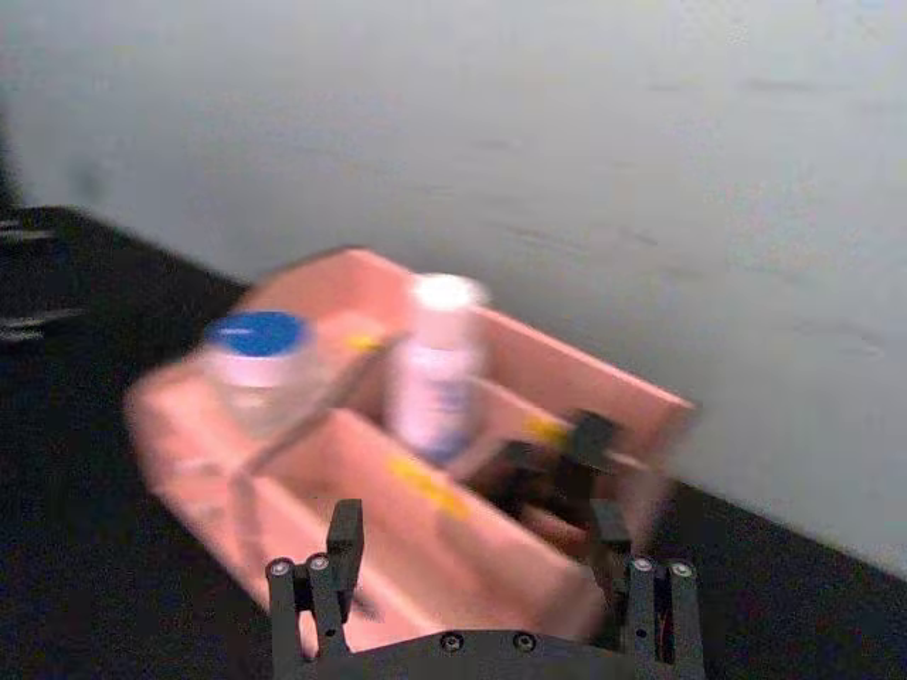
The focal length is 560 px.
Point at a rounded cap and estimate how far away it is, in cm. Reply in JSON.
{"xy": [445, 298], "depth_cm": 26.7}
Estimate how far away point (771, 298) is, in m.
0.356
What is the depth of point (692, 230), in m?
0.364
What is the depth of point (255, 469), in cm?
29.4
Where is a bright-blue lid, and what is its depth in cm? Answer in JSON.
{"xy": [250, 333], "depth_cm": 31.2}
